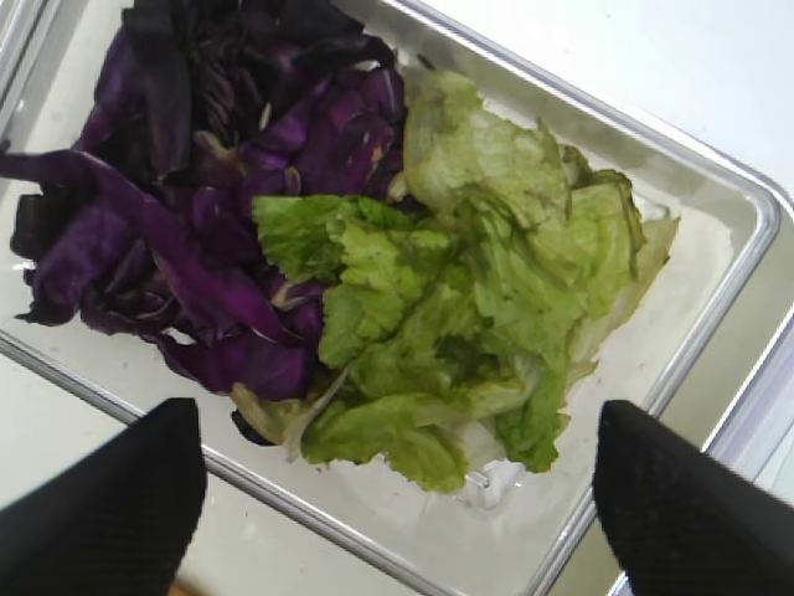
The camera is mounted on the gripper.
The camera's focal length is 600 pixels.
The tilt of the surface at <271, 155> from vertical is 74°.
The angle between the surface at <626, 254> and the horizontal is 21°.
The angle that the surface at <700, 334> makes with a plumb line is 90°.
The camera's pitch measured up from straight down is 9°.
